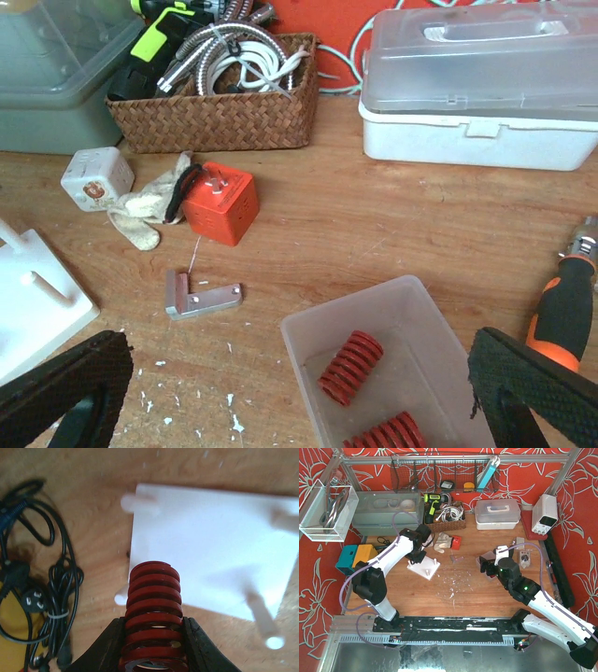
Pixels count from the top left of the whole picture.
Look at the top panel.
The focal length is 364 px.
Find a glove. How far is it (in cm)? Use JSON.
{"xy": [145, 207], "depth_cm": 38.7}
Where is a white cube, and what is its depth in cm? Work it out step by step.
Pixel: (96, 177)
Opposite edges: (70, 196), (122, 156)
Apparent size = sqrt((122 - 70)^2 + (196 - 156)^2) = 66 px
True size: about 7.6 cm
Distance = focal length * true size / apparent size = 364 * 7.6 / 66 = 41.9 cm
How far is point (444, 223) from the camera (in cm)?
39.0
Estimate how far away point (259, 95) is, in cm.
42.2
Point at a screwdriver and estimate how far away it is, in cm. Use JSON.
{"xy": [565, 308], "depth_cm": 28.2}
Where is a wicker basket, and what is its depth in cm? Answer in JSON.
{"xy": [214, 103], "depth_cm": 43.5}
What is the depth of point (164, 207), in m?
0.37
